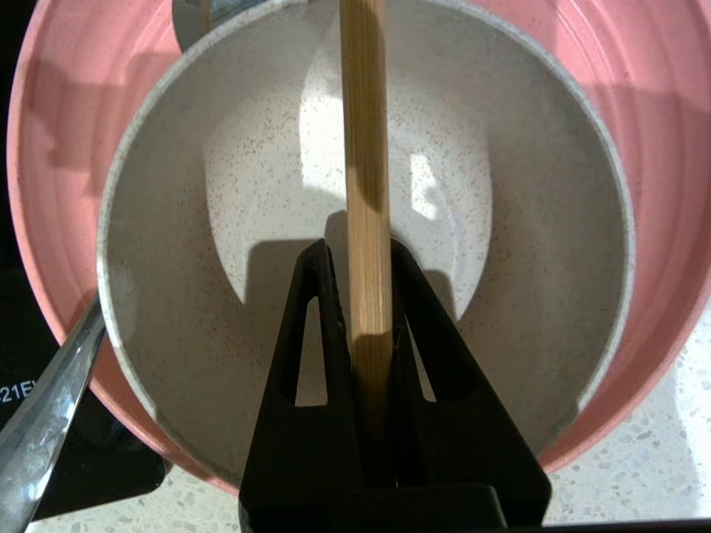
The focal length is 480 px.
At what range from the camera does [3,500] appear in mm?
113

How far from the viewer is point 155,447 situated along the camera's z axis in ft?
0.424

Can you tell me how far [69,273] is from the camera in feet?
0.440

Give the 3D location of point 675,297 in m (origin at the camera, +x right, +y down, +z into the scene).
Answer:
(0.091, 0.009, 0.144)

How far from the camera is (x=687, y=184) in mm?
148

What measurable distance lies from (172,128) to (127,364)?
56 millimetres

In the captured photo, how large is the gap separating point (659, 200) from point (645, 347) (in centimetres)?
4.5

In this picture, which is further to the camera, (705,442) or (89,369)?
(705,442)

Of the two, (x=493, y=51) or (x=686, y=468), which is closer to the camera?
(x=493, y=51)

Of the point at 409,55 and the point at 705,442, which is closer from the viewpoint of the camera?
the point at 409,55

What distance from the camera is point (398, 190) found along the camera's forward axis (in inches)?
6.15

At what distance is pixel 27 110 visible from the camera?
0.409 ft

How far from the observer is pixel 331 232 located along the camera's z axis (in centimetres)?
15.5

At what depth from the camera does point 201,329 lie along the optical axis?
0.450ft

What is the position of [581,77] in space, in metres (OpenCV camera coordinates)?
(0.070, -0.059, 0.155)

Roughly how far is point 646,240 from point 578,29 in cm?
6.8

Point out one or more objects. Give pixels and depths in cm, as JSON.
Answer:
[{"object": "cream-white bowl", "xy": [511, 258], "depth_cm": 14.8}, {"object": "salmon-pink plate", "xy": [681, 147], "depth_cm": 14.8}, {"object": "silver spoon", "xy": [30, 437], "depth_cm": 11.6}]

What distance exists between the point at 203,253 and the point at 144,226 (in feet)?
0.100
